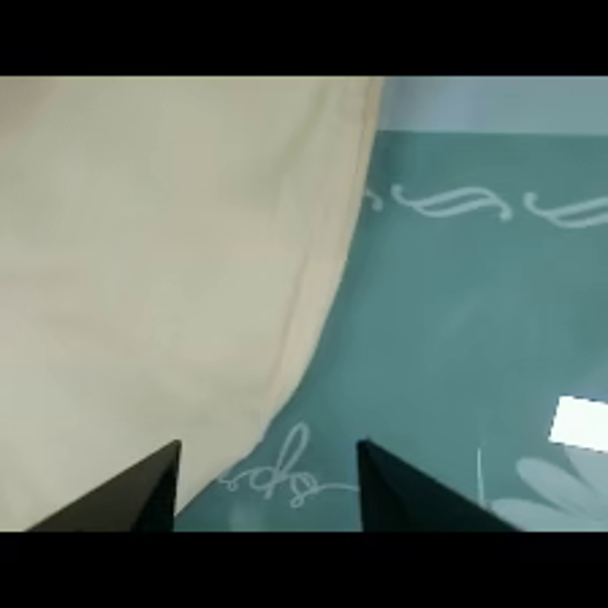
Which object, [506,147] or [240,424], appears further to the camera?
[240,424]

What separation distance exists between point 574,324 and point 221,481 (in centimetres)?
16.5

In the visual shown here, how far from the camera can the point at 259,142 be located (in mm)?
193

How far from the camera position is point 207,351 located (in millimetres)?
247

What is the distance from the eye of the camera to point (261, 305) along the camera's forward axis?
0.742 feet

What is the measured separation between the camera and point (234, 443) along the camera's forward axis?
0.27 m

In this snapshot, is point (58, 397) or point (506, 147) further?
point (58, 397)

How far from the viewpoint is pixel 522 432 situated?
21.9cm

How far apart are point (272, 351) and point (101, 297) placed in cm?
7.3

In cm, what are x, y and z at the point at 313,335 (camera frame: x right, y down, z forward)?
(1.8, -0.1, 22.5)

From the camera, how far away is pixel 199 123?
7.74 inches

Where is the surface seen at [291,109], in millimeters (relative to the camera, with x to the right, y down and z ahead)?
(8, -68, 185)

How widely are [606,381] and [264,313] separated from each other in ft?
0.38

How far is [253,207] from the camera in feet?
0.68

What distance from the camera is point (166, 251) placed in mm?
228

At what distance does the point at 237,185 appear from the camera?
0.669ft

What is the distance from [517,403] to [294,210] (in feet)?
0.33

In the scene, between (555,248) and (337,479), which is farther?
(337,479)

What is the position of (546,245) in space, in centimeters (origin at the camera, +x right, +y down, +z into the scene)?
(8.3, -2.7, 18.2)

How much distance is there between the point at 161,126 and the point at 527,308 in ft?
0.43

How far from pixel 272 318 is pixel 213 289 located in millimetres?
25
